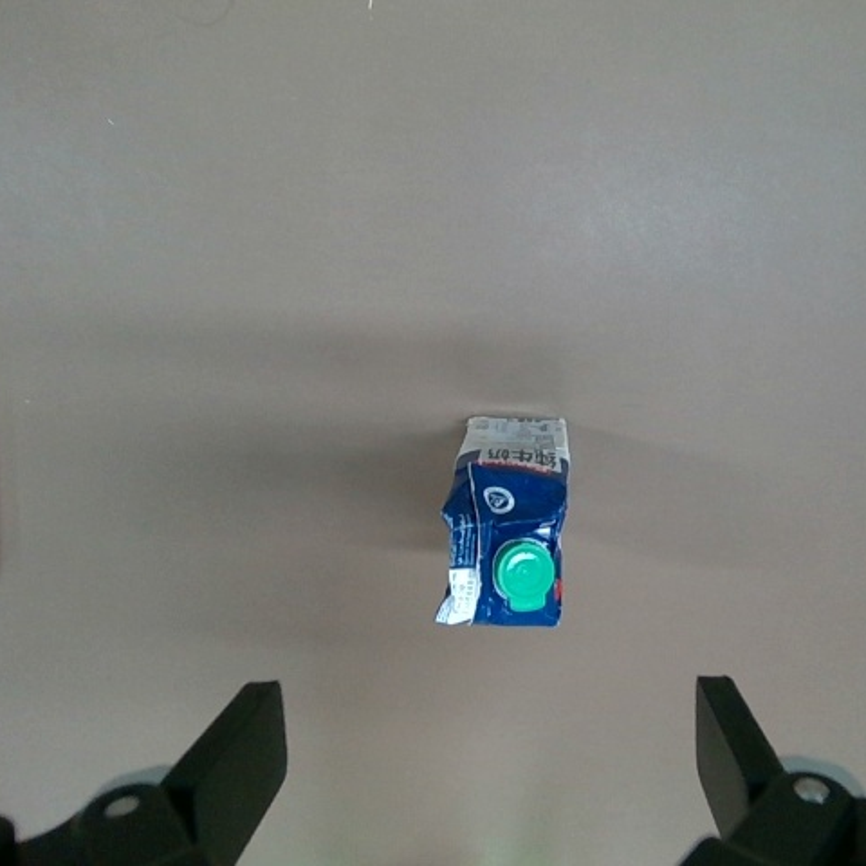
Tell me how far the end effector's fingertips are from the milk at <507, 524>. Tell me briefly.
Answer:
Roughly 0.198 m.
